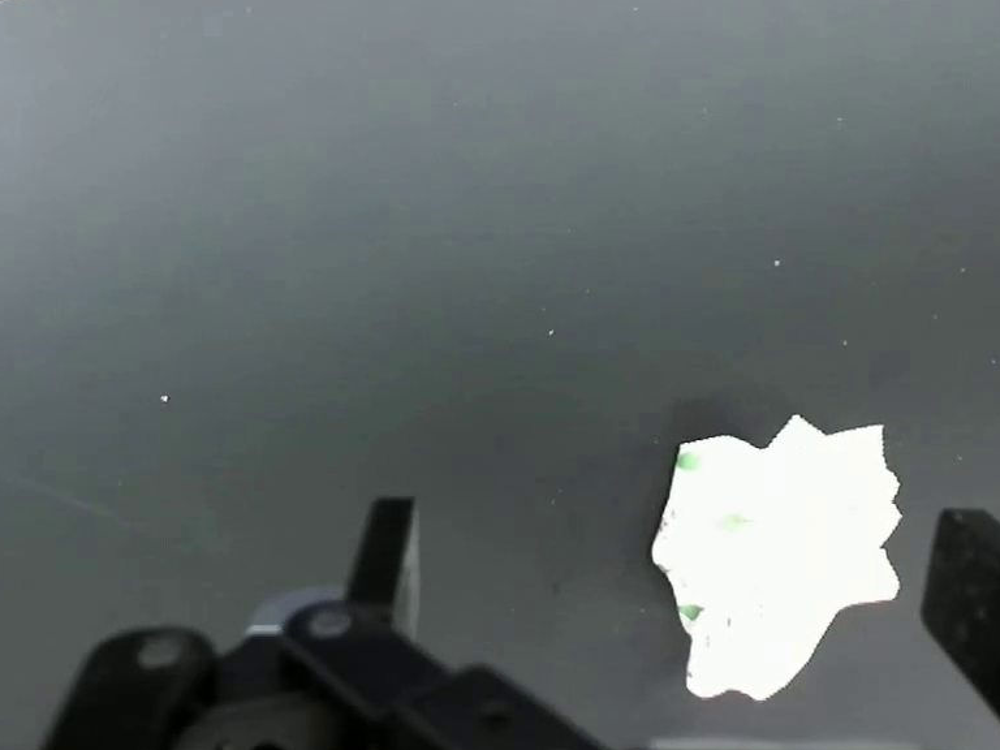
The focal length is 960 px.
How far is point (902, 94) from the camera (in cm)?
47.0
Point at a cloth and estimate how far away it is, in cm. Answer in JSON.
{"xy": [787, 552], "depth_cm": 54.9}
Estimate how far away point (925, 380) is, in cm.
52.4
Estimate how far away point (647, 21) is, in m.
0.45
